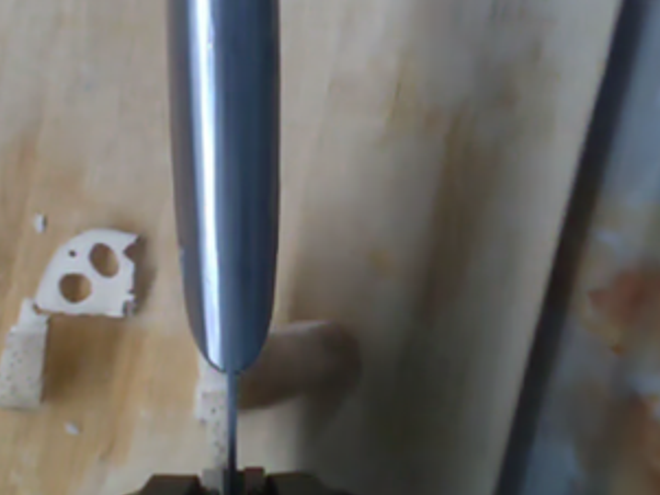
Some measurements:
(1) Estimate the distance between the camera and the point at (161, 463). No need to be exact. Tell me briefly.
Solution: Approximately 301 millimeters.
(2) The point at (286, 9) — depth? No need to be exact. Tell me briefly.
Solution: Somewhere near 284 millimeters.
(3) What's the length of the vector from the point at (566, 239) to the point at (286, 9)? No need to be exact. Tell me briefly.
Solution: It comes to 117 millimeters.
